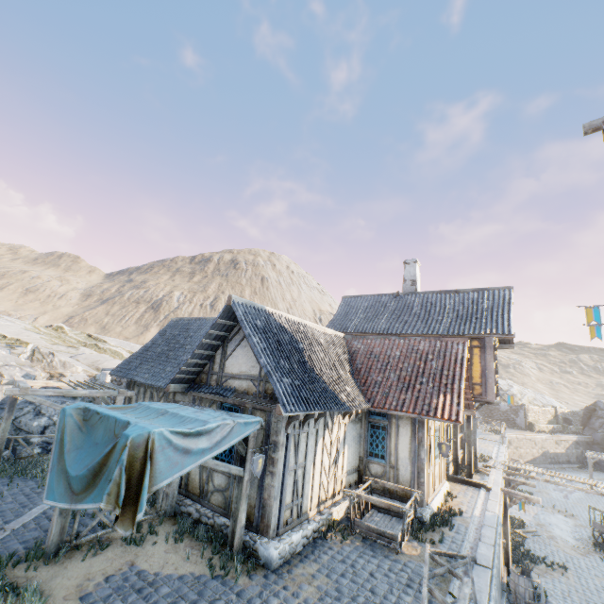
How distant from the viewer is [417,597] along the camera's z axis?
6.41 metres

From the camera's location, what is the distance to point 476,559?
7.69 m

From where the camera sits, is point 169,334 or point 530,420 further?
point 530,420

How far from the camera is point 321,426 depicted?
370 inches

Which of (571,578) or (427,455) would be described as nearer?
(427,455)

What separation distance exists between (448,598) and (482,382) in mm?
10074

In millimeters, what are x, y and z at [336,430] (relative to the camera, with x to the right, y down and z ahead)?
(1162, 4346, 10188)

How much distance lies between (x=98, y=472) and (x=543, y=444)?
4423 centimetres

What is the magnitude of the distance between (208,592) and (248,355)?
5.35 meters

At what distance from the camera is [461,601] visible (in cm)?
470

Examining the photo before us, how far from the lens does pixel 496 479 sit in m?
15.1

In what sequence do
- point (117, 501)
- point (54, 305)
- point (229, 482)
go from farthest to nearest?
point (54, 305)
point (229, 482)
point (117, 501)

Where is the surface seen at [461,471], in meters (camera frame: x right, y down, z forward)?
(8.29, 8.83, 15.74)

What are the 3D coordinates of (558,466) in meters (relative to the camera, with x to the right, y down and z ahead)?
(29.11, 18.71, 34.31)

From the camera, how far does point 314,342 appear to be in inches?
468

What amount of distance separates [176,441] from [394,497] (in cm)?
843

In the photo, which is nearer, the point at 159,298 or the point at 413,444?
the point at 413,444

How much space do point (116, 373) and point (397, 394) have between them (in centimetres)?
1178

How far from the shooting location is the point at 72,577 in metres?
5.99

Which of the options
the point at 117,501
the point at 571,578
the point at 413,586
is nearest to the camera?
the point at 117,501

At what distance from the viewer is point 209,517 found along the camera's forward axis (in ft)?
26.6

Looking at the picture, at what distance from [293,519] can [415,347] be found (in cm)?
807

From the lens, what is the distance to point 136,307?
75.1 metres
